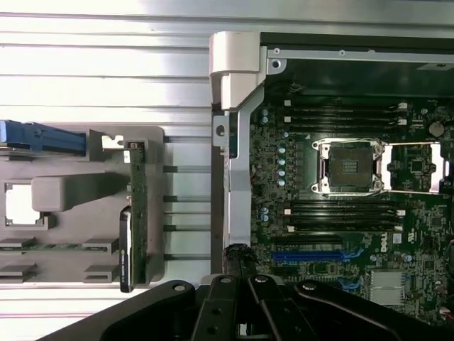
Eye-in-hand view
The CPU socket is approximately 8 centimeters in width.
